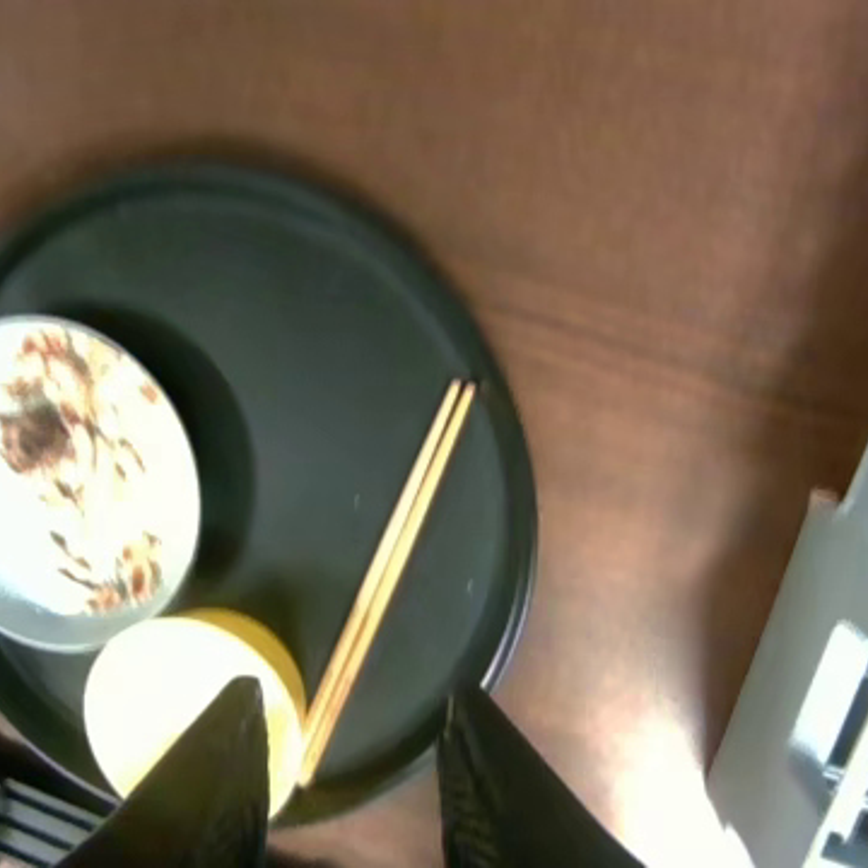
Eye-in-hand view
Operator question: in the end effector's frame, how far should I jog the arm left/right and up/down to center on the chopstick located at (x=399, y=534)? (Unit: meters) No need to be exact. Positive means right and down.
[0.02, 0.15]
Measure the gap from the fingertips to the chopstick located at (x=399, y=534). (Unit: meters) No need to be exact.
0.31
